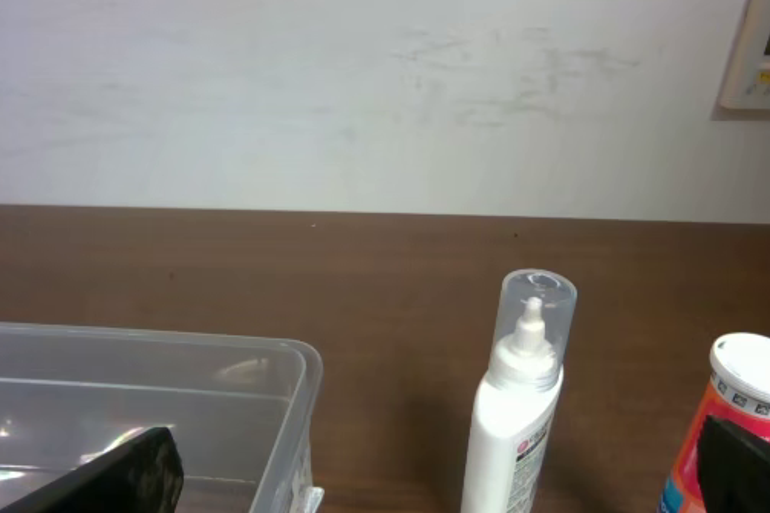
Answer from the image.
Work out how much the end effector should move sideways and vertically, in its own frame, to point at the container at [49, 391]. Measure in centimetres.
left 19.1 cm, then down 9.0 cm
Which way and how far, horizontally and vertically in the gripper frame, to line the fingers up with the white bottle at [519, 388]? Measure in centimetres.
right 4.2 cm, then down 5.8 cm
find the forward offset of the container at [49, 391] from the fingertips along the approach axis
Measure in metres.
about 0.132 m
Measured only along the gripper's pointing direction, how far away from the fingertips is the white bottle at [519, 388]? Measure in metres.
about 0.096 m
